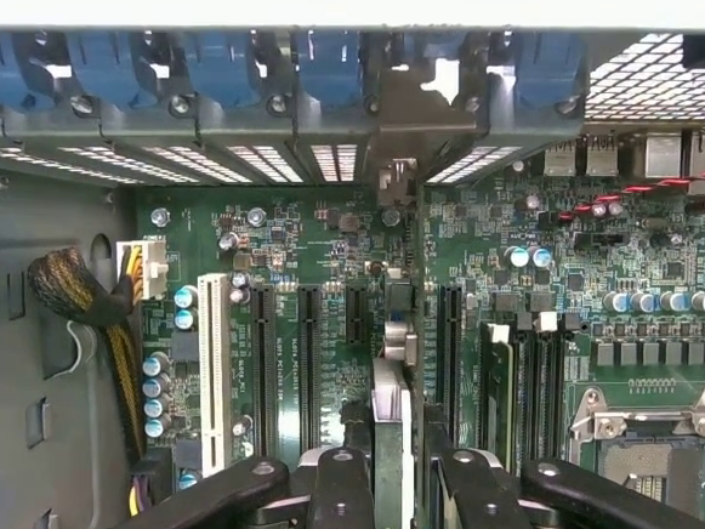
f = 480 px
Tell me the distance from the viewpoint to the blue clips near (330, 68). (Unit: inches) Answer: 3.4 inches
Which one is farther, camera-wise: the motherboard near (318, 244) or the surface at (498, 64)? Answer: the motherboard near (318, 244)
Tell me if the surface at (340, 404) is farther away than the surface at (437, 171). Answer: yes
How far is it from the motherboard near (318, 244) over to the surface at (648, 391) in inches? Answer: 6.5 inches
How far off is the surface at (183, 484) from whoever took this picture in inches? Answer: 8.2 inches
At what distance from the camera does the surface at (443, 312) appear in inches? Answer: 8.1 inches
Depth to the surface at (648, 391), please. (Unit: inches) Answer: 8.4 inches
